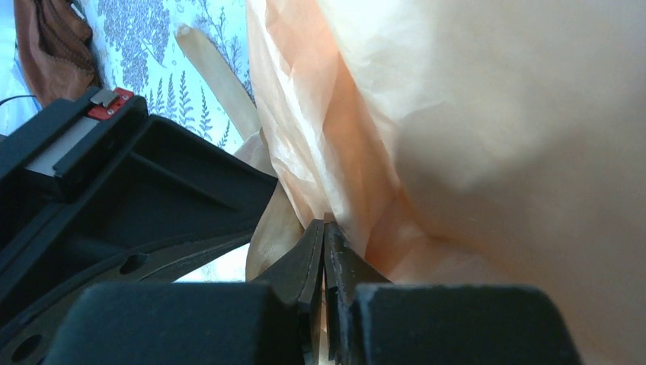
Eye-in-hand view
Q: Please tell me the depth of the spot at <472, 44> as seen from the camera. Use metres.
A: 0.14m
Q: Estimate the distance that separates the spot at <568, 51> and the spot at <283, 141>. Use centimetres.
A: 12cm
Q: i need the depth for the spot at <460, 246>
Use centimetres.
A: 16cm
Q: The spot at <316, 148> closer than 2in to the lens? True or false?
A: false
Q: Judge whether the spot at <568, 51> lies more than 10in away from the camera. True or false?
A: false
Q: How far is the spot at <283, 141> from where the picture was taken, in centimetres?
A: 15cm
